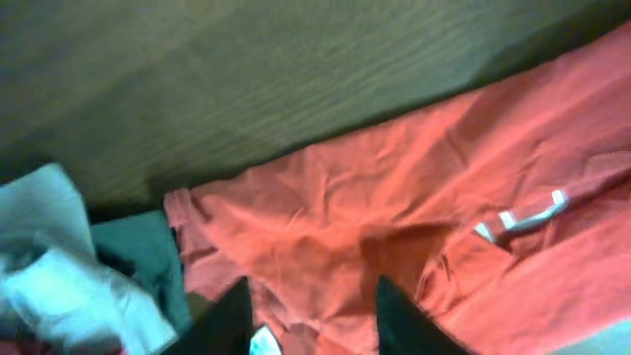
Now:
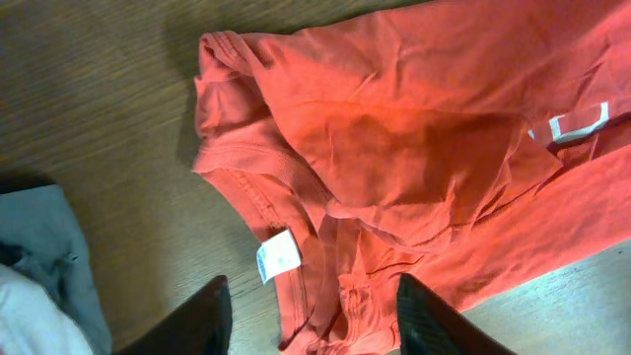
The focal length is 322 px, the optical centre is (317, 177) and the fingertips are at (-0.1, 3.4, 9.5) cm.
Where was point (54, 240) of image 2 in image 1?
[158, 260]
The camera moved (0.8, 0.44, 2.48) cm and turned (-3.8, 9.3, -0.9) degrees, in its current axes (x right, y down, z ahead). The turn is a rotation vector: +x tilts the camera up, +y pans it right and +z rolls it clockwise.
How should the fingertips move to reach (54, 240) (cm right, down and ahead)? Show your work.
Match in image 1: (158, 260)
Lens distortion: small, but the parallax is too slight for a reliable depth
Estimated depth ~ 23.1 cm
Right of the camera ~ -19.2 cm
Down from the camera ~ 4.6 cm
Offset = (right, down, depth) - fingertips = (-19.2, 4.6, 23.1) - (-0.1, 3.4, 9.5) = (-19.1, 1.2, 13.6) cm
Between the fingers? no
